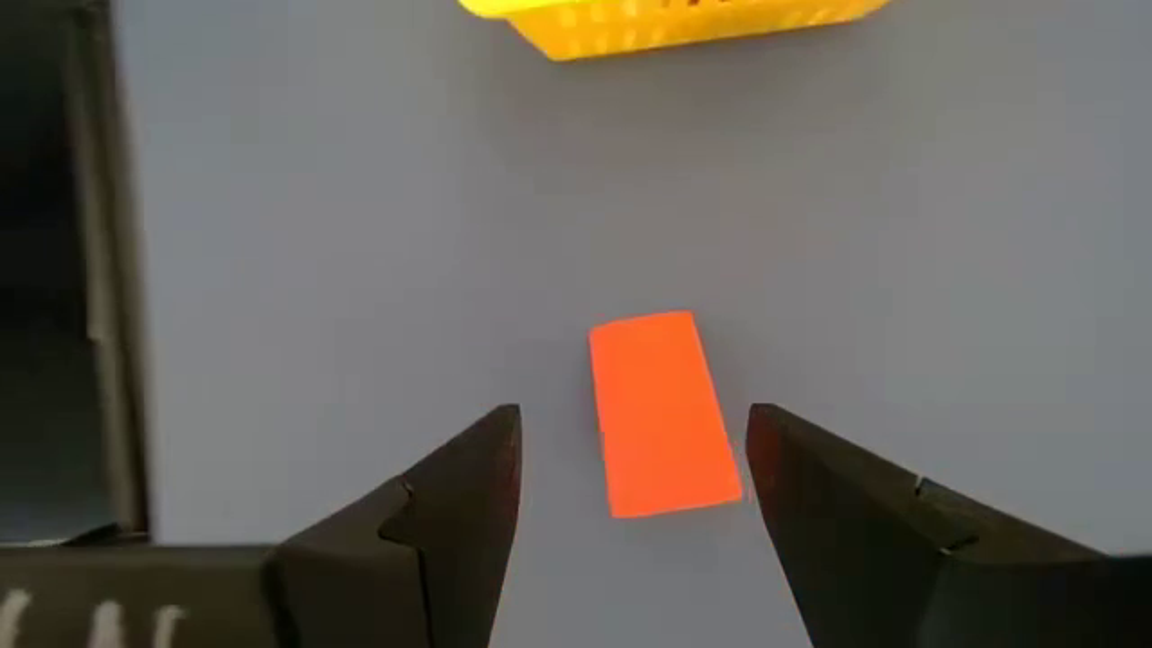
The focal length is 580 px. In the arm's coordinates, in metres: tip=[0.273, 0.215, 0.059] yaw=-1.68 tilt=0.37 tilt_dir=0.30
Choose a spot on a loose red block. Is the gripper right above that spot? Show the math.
Loose red block: at (663, 413)
Going straight down, the gripper lands at: (644, 399)
Gap right in the picture ≈ 0.004 m
Gap up in the picture ≈ -0.003 m
Picture right, in the arm's axes = (cos(yaw), sin(yaw)) = (cos(-1.68), sin(-1.68)) = (-0.109, -0.994)
Picture up, in the arm's axes = (-sin(yaw), cos(yaw)) = (0.994, -0.109)
Move = gap right × picture right + gap up × picture up = 0.004 × (-0.109, -0.994) + (-0.003) × (0.994, -0.109) = (-0.003, -0.004) m
Goal = tip + move = (0.273, 0.215) + (-0.003, -0.004) = (0.270, 0.211) m
Distance to move = √((-0.003)² + (-0.004)²) = 0.005 m
Lined up (within 0.02 m)? 0.005 < 0.02, so yes
